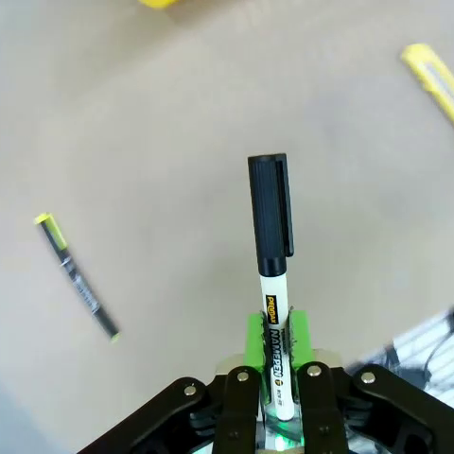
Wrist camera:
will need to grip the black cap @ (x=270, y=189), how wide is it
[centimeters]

1.4 centimeters.

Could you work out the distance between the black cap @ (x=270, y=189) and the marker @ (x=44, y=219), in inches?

9.6 inches.

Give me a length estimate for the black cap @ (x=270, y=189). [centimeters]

4.7 centimeters.

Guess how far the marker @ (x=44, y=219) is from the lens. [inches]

10.6 inches.

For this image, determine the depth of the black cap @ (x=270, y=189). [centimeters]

12.8 centimeters.

